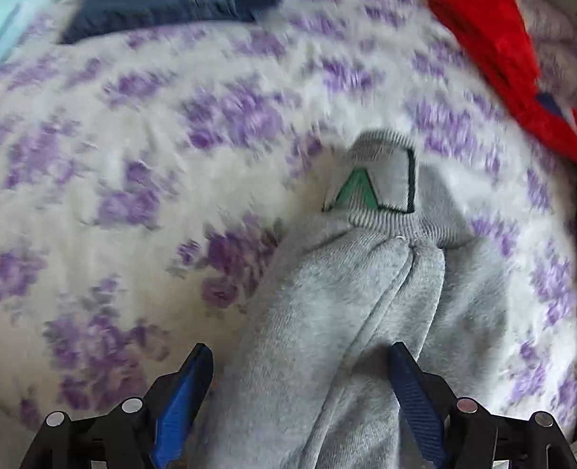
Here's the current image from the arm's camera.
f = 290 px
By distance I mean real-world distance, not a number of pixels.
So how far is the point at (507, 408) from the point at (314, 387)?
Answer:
approximately 143 millimetres
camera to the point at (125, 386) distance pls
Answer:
approximately 113 millimetres
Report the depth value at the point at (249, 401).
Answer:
approximately 87 millimetres
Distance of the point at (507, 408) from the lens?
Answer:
approximately 121 millimetres
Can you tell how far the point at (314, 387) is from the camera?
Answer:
approximately 95 millimetres
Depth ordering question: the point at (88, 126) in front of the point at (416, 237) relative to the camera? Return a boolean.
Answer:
false
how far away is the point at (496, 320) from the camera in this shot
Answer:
approximately 119 millimetres
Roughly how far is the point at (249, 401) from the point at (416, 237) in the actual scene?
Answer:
approximately 102 millimetres
